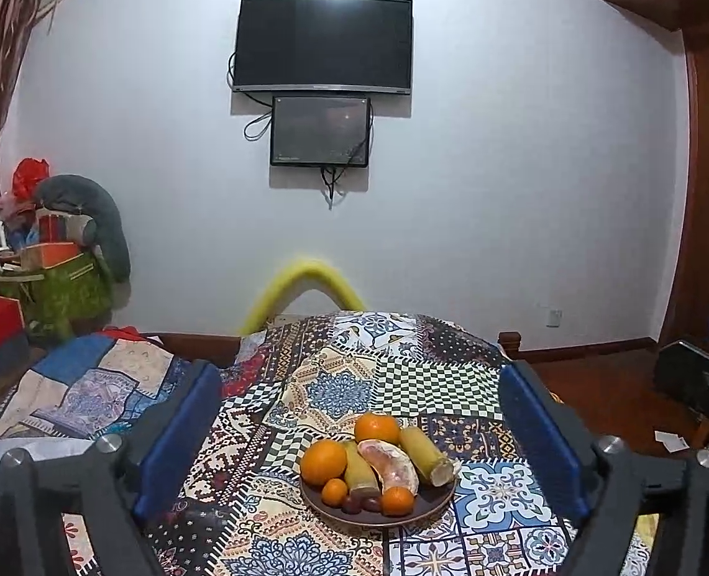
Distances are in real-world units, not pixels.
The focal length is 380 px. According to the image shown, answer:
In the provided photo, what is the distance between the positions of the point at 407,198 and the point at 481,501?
135.5cm

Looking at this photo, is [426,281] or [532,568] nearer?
[532,568]

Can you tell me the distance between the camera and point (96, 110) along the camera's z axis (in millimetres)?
1356

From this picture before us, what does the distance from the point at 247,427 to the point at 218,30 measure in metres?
1.58

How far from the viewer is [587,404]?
4.929 feet

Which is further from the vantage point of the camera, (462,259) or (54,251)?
(462,259)

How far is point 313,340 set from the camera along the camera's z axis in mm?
830

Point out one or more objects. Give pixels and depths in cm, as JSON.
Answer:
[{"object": "TV", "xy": [323, 44], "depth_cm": 129.4}, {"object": "quilt", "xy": [286, 569], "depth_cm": 31.2}, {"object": "smaller screen", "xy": [320, 131], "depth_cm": 140.9}, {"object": "peeled pomelo wedge", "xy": [388, 473], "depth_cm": 43.6}, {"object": "big orange", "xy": [323, 461], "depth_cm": 42.6}, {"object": "plate", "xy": [419, 512], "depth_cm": 38.3}]

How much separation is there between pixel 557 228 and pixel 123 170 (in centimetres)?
208.0

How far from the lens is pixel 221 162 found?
1492mm

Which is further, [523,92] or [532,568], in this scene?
[523,92]

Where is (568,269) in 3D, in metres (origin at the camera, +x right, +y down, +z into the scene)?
(1.101, -0.077, 1.749)

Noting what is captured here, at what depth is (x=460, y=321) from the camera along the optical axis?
5.884ft

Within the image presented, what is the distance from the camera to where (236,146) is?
4.843 ft

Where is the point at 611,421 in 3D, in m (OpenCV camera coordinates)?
(1.144, 0.624, 1.361)

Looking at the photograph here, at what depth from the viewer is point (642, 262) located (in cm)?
176.5

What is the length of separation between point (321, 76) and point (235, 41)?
1.309 ft

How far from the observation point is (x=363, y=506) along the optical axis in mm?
398
